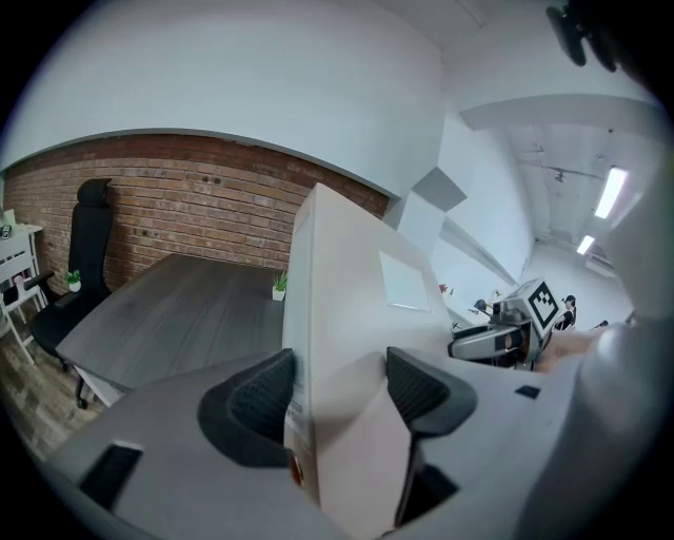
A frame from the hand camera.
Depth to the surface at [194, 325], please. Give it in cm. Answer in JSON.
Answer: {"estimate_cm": 36.9}
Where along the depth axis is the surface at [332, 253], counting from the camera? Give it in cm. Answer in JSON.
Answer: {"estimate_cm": 10.6}
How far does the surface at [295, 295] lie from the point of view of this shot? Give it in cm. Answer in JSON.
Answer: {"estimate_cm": 9.9}
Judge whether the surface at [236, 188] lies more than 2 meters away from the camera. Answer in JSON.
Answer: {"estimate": false}
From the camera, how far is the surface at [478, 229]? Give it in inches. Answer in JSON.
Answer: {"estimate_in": 54.0}
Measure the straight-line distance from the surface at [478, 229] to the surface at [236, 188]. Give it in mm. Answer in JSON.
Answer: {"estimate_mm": 2191}
